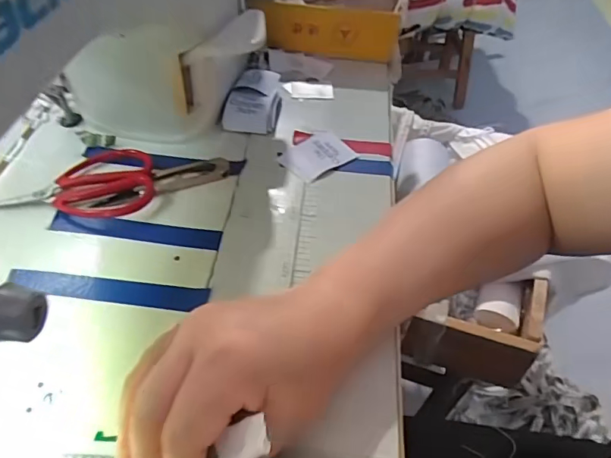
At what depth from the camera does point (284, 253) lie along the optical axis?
0.318m

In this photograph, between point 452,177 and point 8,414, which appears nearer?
point 8,414

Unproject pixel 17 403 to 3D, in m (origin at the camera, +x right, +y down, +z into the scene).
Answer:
(-0.151, 0.091, 0.244)

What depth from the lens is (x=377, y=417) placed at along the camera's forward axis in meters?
0.244

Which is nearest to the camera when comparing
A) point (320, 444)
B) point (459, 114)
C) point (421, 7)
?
point (320, 444)

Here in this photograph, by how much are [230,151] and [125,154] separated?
3.22 inches

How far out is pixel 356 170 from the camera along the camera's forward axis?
0.375m

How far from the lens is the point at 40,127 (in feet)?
1.275

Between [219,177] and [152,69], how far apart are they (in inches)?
3.55

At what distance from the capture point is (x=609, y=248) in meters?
0.302

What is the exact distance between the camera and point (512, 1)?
1615 mm

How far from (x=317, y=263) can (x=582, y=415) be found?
3.232 ft

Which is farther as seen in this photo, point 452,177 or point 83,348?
point 452,177

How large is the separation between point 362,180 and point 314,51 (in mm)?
190

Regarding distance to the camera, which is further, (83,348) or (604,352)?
(604,352)

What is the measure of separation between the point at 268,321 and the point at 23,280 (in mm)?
180

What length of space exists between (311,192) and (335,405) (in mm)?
161

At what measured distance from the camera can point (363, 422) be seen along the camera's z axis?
243 millimetres

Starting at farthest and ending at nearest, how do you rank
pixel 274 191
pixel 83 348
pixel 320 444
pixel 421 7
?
pixel 421 7 > pixel 274 191 > pixel 83 348 > pixel 320 444

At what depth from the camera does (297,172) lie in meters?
0.366

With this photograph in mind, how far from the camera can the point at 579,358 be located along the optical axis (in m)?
1.117

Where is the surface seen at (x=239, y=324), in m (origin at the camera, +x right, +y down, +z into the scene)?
(-0.029, 0.042, 0.206)

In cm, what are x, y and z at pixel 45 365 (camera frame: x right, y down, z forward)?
(-14.4, 7.5, 25.8)
